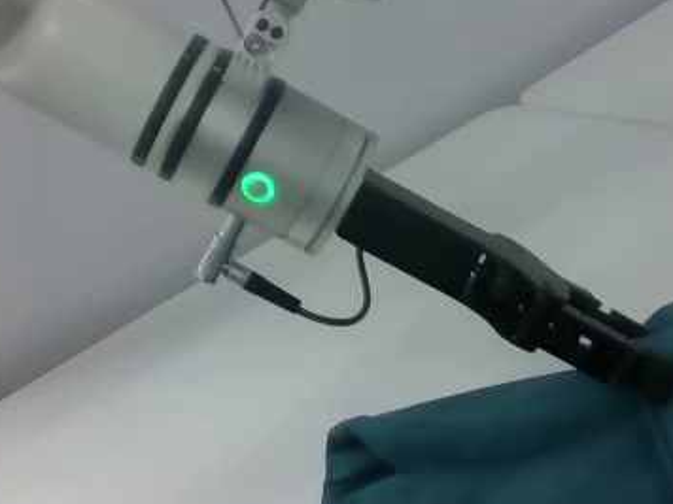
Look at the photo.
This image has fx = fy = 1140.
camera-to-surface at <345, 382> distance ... 638 millimeters
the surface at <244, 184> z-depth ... 455 millimeters
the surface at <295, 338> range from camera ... 716 millimeters
